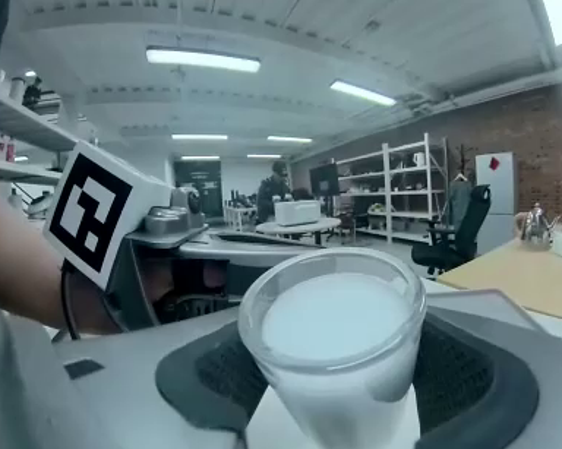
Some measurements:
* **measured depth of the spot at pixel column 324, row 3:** 4.7 ft
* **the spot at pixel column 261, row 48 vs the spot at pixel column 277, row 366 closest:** The spot at pixel column 277, row 366
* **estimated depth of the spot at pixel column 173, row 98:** 10.9 ft
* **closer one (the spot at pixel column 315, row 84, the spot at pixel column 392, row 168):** The spot at pixel column 315, row 84
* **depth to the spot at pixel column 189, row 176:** 23.1 ft
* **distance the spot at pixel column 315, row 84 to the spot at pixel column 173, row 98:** 7.7 ft
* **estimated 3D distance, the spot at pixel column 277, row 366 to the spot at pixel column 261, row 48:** 9.8 ft
